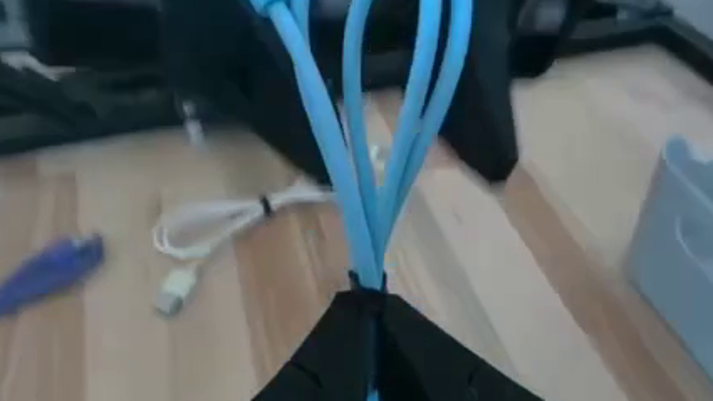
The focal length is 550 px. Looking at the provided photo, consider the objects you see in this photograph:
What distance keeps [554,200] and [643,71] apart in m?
0.189

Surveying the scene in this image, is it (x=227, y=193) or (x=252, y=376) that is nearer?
(x=252, y=376)

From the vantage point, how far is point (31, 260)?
32.5 cm

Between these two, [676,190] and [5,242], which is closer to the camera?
[676,190]

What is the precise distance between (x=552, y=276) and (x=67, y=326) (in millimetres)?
283

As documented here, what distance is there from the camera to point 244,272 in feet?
1.086

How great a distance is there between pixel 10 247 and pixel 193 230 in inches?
4.81

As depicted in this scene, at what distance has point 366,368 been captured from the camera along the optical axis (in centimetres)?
7.5

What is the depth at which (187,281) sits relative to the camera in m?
0.322

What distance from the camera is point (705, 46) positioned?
48.2 cm

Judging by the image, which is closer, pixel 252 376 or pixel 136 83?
pixel 252 376

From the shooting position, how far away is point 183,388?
10.85 inches

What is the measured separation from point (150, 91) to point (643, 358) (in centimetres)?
38.5

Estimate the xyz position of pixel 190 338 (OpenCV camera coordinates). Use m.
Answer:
(-0.093, 0.077, 0.297)

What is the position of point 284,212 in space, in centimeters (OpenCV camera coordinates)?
(-4.9, 0.8, 36.7)

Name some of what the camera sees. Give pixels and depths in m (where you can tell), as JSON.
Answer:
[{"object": "looped cable", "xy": [366, 103]}, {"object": "counter", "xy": [116, 356], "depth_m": 0.289}, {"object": "coiled cable", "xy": [220, 229]}]

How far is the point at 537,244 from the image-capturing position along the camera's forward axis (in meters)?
0.345

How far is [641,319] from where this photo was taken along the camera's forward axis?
30.5 centimetres
